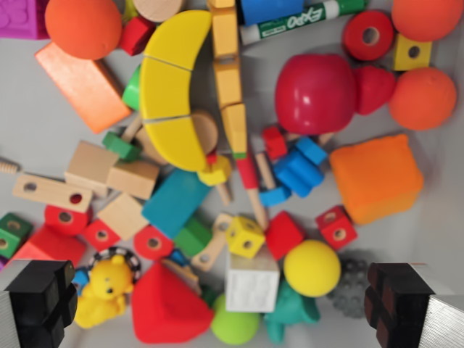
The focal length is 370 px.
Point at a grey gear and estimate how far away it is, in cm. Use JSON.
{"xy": [351, 279], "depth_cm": 41.9}
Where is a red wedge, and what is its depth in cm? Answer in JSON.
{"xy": [168, 300], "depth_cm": 39.8}
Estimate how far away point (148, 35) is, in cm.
33.6
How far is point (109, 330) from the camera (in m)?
0.452
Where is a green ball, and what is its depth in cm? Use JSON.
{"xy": [235, 326], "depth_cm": 42.6}
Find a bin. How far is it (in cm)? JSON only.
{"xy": [29, 130], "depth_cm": 38.7}
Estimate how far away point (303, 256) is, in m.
0.400
